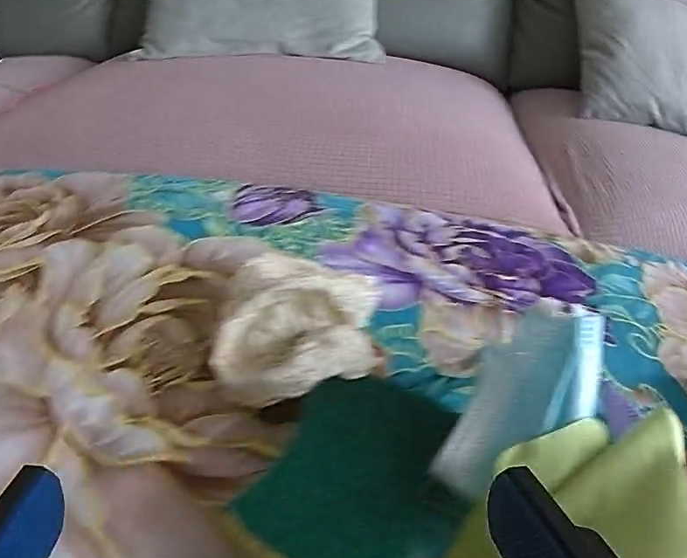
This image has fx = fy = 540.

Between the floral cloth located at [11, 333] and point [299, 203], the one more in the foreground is the floral cloth located at [11, 333].
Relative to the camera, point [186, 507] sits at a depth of 8.5 inches.
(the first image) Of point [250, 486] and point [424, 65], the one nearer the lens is point [250, 486].
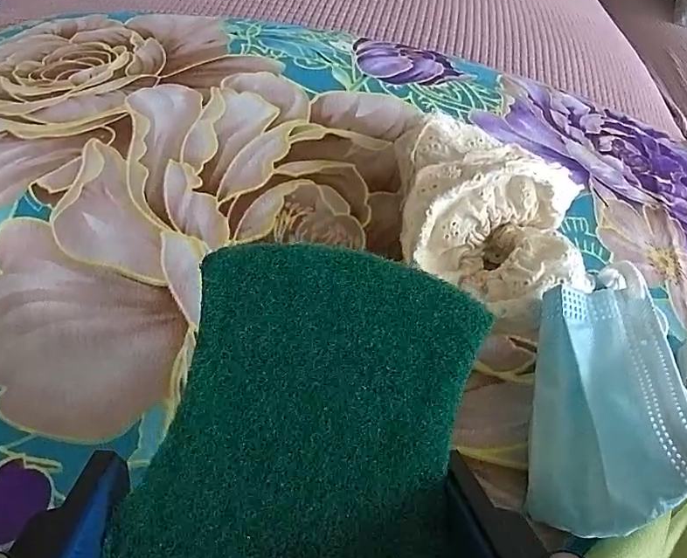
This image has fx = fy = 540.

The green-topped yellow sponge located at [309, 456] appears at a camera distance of 4.1 inches.
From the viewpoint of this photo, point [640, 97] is 16.4 inches away.
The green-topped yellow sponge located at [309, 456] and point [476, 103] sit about 10.8 inches from each other.
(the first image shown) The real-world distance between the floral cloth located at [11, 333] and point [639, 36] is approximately 35.4 inches.
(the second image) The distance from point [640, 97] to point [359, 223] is 13.8 inches.
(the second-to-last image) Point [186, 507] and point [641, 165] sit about 24.9 inches from each other.
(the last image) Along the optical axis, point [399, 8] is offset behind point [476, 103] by 3.8 inches.
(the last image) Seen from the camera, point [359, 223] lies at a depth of 9.4 inches.
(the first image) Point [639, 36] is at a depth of 27.4 inches.
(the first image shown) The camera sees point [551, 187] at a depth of 23.3 inches.
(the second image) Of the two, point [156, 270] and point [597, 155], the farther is point [597, 155].
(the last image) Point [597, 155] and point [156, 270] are 10.5 inches apart.
